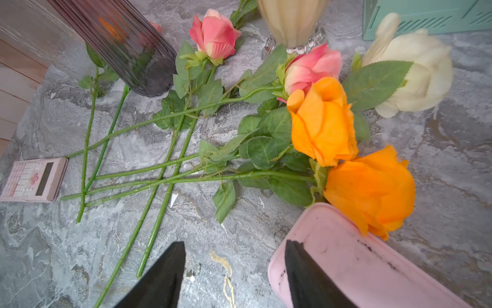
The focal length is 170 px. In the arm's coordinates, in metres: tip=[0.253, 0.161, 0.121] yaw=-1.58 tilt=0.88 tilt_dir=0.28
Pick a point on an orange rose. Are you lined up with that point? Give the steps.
Orange rose: pixel (369, 188)
Where the gripper would land if it went straight down: (269, 236)
Gap right in the image ≈ 0.087 m
Gap up in the image ≈ 0.036 m
Image right, in the arm's axes = (cos(yaw), sin(yaw)) = (cos(-1.58), sin(-1.58)) = (-0.009, -1.000)
Image up, in the arm's axes = (-sin(yaw), cos(yaw)) = (1.000, -0.009)
Move = gap right · image right + gap up · image up = 0.087 · (-0.009, -1.000) + 0.036 · (1.000, -0.009) = (0.035, -0.087) m
Target = tip + move = (0.253, 0.161) + (0.035, -0.087) = (0.288, 0.074) m
Distance to move = √(0.035² + (-0.087)²) = 0.094 m
Lined up (within 0.02 m)? 0.094 ≥ 0.02, so no
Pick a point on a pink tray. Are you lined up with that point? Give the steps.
Pink tray: pixel (375, 276)
Where the gripper would land if it went straight down: (269, 236)
Gap right in the image ≈ 0.085 m
Gap up in the image ≈ -0.023 m
Image right, in the arm's axes = (cos(yaw), sin(yaw)) = (cos(-1.58), sin(-1.58)) = (-0.009, -1.000)
Image up, in the arm's axes = (-sin(yaw), cos(yaw)) = (1.000, -0.009)
Move = gap right · image right + gap up · image up = 0.085 · (-0.009, -1.000) + (-0.023) · (1.000, -0.009) = (-0.024, -0.085) m
Target = tip + move = (0.253, 0.161) + (-0.024, -0.085) = (0.229, 0.076) m
Distance to move = √((-0.024)² + (-0.085)²) = 0.088 m
Lined up (within 0.02 m)? 0.088 ≥ 0.02, so no
